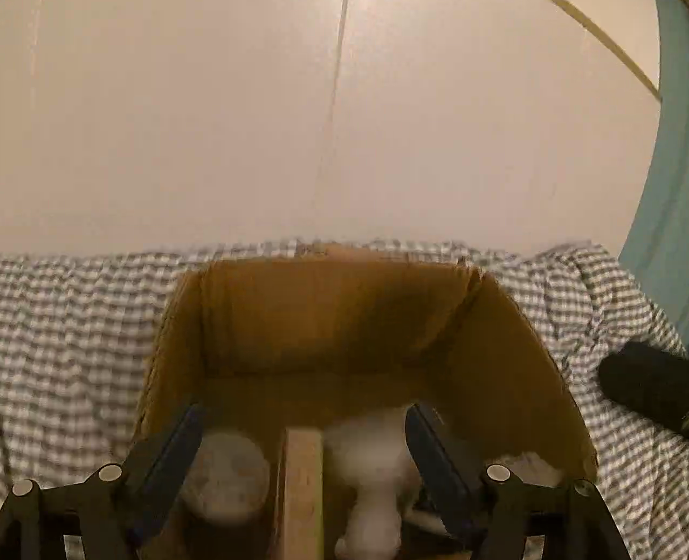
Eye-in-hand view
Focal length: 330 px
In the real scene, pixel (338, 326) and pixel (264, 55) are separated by 27.4 cm, point to point.
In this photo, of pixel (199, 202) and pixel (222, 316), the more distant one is pixel (199, 202).
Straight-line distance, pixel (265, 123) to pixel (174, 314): 21.8 cm.
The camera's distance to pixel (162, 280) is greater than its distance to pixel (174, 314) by 13.5 cm.
